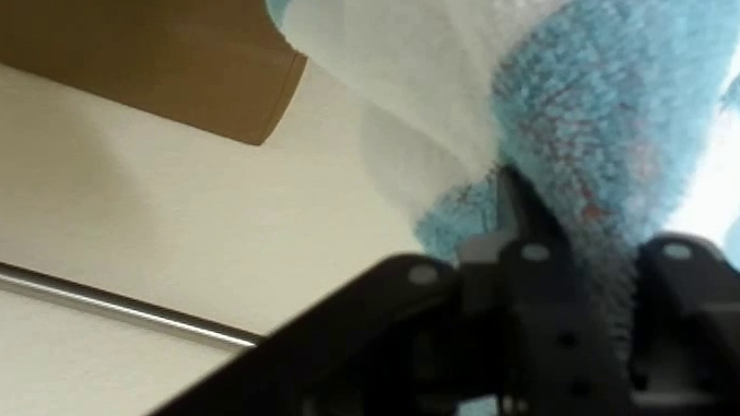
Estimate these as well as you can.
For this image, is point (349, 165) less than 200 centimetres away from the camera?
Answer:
yes
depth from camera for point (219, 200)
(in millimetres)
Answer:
816
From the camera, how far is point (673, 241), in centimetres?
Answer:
13.3
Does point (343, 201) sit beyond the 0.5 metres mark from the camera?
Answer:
yes
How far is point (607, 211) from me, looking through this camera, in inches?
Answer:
5.3
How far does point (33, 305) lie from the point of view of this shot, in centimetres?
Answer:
68.0
